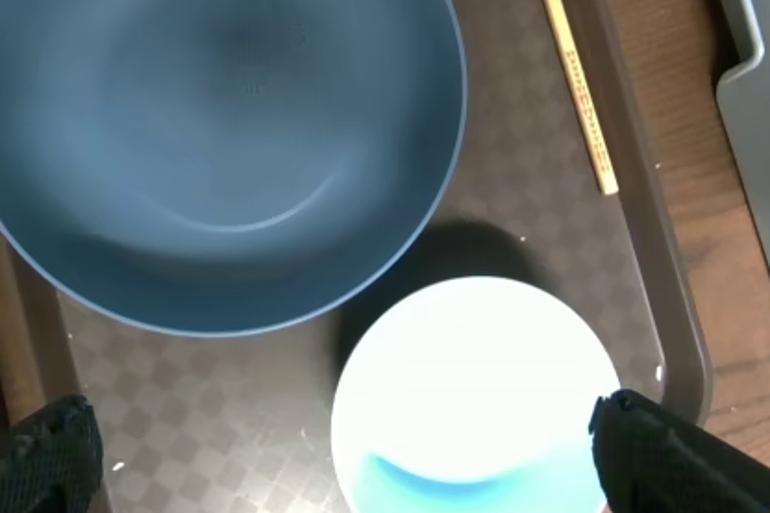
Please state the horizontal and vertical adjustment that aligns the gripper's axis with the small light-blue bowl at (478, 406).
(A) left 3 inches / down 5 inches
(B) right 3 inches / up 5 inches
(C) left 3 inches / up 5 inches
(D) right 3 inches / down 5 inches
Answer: D
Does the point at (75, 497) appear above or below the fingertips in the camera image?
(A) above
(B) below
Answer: B
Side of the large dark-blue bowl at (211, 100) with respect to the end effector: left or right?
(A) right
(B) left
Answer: B
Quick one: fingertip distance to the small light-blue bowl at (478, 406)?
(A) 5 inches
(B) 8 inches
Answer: B
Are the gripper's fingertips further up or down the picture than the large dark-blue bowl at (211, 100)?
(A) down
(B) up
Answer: A
